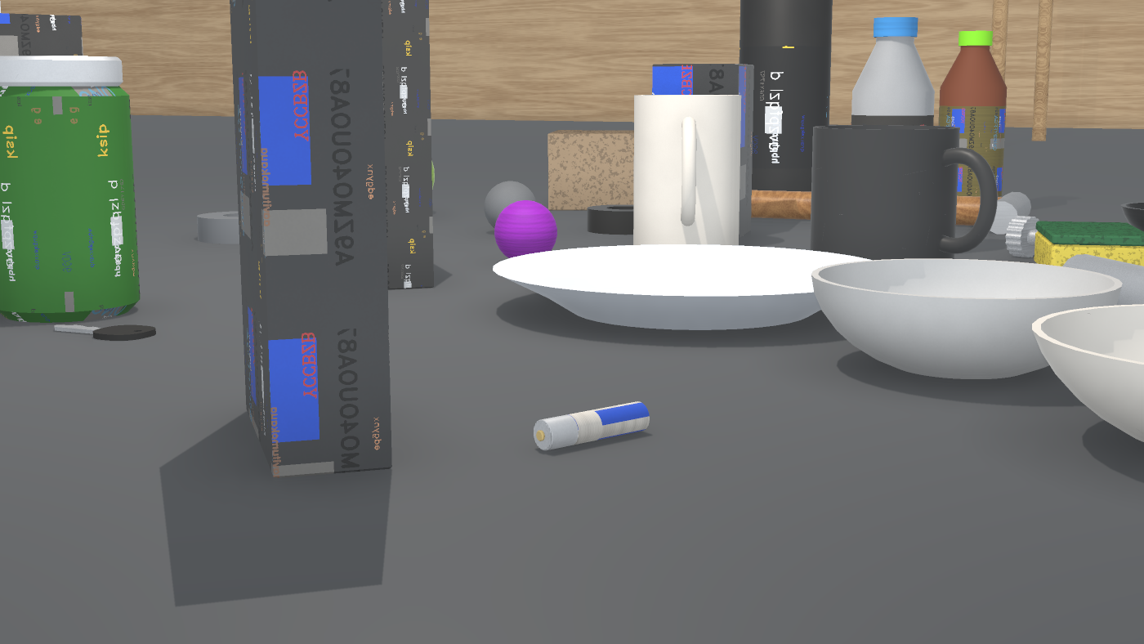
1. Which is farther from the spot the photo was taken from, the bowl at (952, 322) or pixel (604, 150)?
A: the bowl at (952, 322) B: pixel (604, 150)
B
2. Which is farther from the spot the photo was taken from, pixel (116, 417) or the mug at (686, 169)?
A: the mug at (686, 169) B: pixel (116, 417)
A
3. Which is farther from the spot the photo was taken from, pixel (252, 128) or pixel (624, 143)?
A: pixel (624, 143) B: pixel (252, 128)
A
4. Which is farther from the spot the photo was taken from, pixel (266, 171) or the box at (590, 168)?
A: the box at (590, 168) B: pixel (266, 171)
A
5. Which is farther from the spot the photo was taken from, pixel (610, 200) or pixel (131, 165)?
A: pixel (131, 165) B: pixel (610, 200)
B
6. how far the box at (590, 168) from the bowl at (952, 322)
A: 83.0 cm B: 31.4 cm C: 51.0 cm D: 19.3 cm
A
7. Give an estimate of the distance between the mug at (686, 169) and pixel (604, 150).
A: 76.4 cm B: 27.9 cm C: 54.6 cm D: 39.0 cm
D
